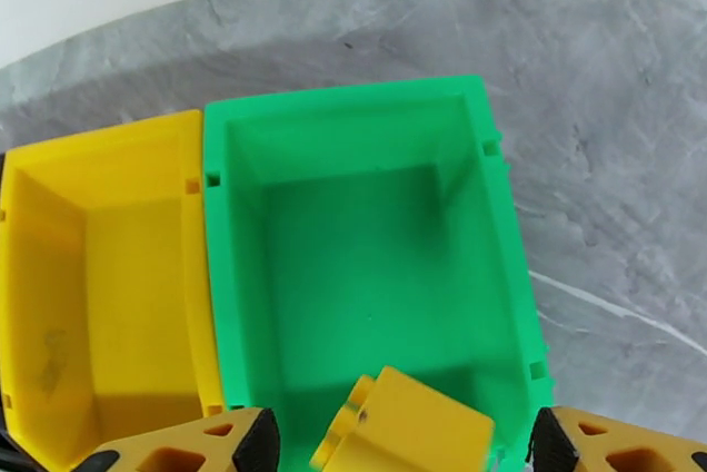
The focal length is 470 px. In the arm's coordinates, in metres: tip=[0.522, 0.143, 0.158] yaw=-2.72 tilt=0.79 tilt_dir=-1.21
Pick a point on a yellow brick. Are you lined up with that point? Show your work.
Yellow brick: pixel (406, 448)
Spot straight below the gripper: (402, 409)
Offset right in the image ≈ 0.000 m
Offset up in the image ≈ -0.011 m
Image right, in the arm's axes = (cos(yaw), sin(yaw)) = (cos(-2.72), sin(-2.72)) = (-0.912, -0.409)
Image up, in the arm's axes = (-sin(yaw), cos(yaw)) = (0.409, -0.912)
Move = offset right * image right + offset up * image up = 0.000 * (-0.912, -0.409) + (-0.011) * (0.409, -0.912) = (-0.004, 0.010) m
Target = tip + move = (0.522, 0.143) + (-0.004, 0.010) = (0.518, 0.153) m
Length of the move = sqrt((-0.004)^2 + 0.010^2) = 0.011 m
Lined up (within 0.02 m)? 0.011 < 0.02, so yes
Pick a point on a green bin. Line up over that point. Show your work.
Green bin: pixel (506, 225)
Spot straight below the gripper: (402, 409)
Offset right in the image ≈ 0.043 m
Offset up in the image ≈ 0.063 m
Image right, in the arm's axes = (cos(yaw), sin(yaw)) = (cos(-2.72), sin(-2.72)) = (-0.912, -0.409)
Image up, in the arm's axes = (-sin(yaw), cos(yaw)) = (0.409, -0.912)
Move = offset right * image right + offset up * image up = 0.043 * (-0.912, -0.409) + 0.063 * (0.409, -0.912) = (-0.013, -0.075) m
Target = tip + move = (0.522, 0.143) + (-0.013, -0.075) = (0.509, 0.068) m
Length of the move = sqrt((-0.013)^2 + (-0.075)^2) = 0.076 m
Lined up before moving (within 0.02 m)? 0.076 >= 0.02, so no
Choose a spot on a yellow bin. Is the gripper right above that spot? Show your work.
Yellow bin: pixel (99, 303)
Spot straight below the gripper: (402, 409)
Offset right in the image ≈ -0.170 m
Offset up in the image ≈ 0.030 m
Image right, in the arm's axes = (cos(yaw), sin(yaw)) = (cos(-2.72), sin(-2.72)) = (-0.912, -0.409)
Image up, in the arm's axes = (-sin(yaw), cos(yaw)) = (0.409, -0.912)
Move = offset right * image right + offset up * image up = -0.170 * (-0.912, -0.409) + 0.030 * (0.409, -0.912) = (0.167, 0.042) m
Target = tip + move = (0.522, 0.143) + (0.167, 0.042) = (0.689, 0.185) m
Length of the move = sqrt(0.167^2 + 0.042^2) = 0.172 m
Lined up (within 0.02 m)? 0.172 >= 0.02, so no
